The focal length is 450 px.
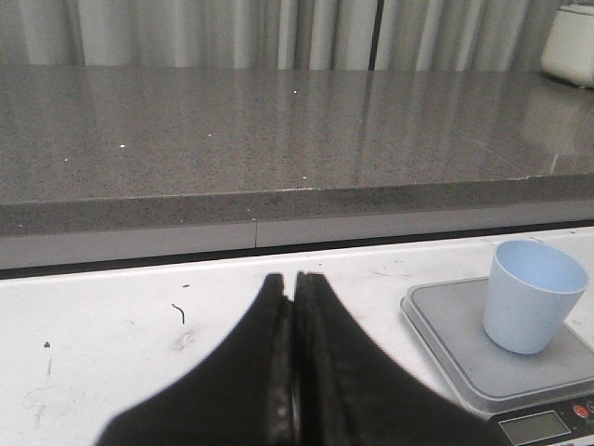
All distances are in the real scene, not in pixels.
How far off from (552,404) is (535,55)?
111.8 centimetres

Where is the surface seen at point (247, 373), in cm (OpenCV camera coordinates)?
(-0.8, 2.7, 7.2)

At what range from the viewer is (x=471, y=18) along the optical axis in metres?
1.149

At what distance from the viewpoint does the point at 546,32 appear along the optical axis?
121.4 centimetres

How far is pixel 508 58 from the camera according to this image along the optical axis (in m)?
1.212

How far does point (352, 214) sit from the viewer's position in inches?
23.37

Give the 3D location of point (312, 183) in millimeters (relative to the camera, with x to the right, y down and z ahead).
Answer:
(18, -23, 562)

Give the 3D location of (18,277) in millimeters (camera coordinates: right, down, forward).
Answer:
(-317, 85, 521)

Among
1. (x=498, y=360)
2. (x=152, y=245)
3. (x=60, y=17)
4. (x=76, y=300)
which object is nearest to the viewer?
(x=498, y=360)

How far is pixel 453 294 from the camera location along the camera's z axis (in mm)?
481

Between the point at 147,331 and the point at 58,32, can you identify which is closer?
the point at 147,331

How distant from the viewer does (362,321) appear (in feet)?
1.612

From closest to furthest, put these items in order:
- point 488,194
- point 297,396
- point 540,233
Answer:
point 297,396
point 488,194
point 540,233

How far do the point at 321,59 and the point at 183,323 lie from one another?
2.727ft

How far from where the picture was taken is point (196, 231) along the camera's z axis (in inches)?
21.71

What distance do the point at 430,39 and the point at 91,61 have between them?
0.811 metres

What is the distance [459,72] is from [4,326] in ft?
3.676

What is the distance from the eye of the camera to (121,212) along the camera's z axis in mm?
511

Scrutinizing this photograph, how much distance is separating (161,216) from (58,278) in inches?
5.31

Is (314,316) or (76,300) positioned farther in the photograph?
(76,300)

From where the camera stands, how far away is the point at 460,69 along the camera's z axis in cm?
121.0

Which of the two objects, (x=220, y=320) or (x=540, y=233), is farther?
(x=540, y=233)

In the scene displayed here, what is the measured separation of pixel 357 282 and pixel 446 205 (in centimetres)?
16.9
